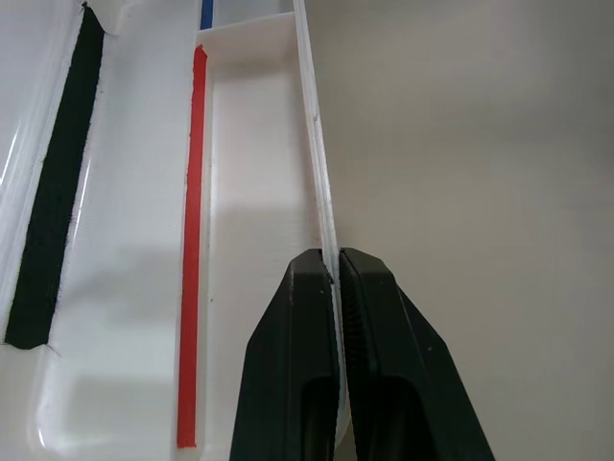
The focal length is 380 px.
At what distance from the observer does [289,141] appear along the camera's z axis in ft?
0.457

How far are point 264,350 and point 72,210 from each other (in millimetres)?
104

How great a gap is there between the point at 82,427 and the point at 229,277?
0.200ft

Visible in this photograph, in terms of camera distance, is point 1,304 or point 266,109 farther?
point 266,109

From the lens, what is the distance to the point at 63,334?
118 mm

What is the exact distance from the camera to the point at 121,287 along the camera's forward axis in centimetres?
12.0

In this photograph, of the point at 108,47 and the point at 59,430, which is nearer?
the point at 59,430

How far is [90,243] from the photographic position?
127 millimetres

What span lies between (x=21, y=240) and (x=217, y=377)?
0.234 feet

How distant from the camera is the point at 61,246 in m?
0.124

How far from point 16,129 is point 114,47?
0.058 m

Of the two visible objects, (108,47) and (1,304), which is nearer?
(1,304)

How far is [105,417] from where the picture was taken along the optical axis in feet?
0.356

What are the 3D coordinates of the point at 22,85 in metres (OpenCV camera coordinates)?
(-0.092, -0.048, 0.121)

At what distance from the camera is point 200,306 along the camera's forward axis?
0.381 ft

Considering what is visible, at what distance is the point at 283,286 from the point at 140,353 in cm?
6.2

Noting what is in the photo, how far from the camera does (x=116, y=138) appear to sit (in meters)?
0.141

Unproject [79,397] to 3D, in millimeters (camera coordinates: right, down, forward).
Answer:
(-68, 50, 112)

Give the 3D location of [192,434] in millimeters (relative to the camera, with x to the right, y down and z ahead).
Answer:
(-31, 55, 102)

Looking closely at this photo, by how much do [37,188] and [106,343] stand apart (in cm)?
5.3

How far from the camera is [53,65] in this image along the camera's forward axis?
0.130 metres
